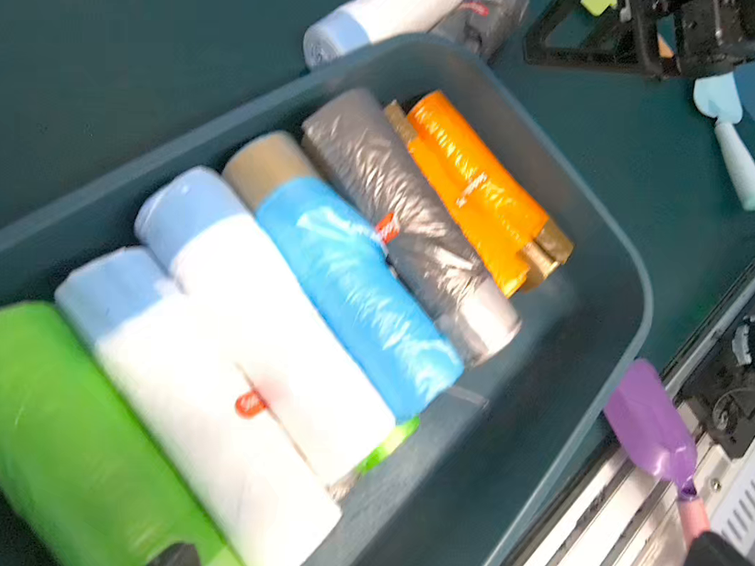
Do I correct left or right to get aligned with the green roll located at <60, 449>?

Left.

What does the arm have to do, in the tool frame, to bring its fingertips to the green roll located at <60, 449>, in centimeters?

13.5 centimeters left; 4.1 centimeters down; 6.5 centimeters forward.

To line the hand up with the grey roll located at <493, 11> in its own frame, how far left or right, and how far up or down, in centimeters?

4.6 centimeters right; 9.2 centimeters up.

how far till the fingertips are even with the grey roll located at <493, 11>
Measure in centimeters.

~38.9 centimeters.

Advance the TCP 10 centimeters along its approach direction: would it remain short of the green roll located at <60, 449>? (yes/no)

No.

